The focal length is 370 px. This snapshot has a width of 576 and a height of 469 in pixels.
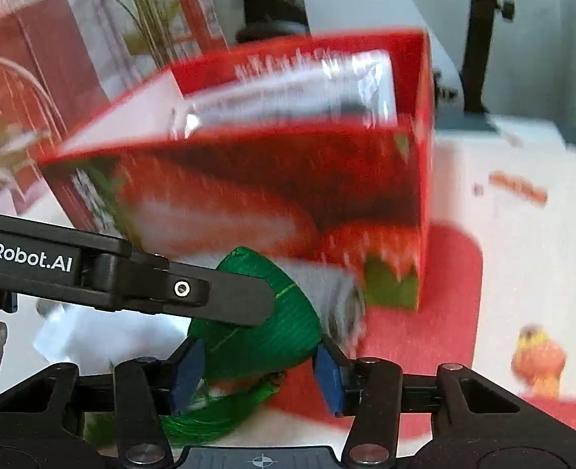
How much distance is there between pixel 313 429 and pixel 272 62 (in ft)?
1.161

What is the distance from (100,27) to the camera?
1.936 feet

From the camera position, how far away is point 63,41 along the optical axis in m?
0.529

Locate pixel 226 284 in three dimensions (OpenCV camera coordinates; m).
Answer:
(-0.021, 0.017, 0.132)

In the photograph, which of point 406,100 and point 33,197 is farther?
point 33,197

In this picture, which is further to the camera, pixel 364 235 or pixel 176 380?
pixel 364 235

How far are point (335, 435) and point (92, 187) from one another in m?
0.244

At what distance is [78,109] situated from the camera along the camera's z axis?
0.594 meters

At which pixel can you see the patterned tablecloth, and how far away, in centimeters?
(556, 254), 23.6 centimeters

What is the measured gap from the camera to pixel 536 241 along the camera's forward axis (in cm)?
25.1

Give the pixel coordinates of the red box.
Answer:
[276,182]

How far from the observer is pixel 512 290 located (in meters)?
0.225

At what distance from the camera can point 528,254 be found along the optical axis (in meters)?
0.244

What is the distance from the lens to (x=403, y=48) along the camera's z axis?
0.326 metres

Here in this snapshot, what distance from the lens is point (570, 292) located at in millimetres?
207

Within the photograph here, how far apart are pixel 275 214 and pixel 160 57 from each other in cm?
69.0

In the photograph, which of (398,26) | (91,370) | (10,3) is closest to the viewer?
(91,370)

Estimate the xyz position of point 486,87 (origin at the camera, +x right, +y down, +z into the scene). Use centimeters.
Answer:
(63.3, -46.5, 102.3)

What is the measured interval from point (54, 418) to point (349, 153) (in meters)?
0.157
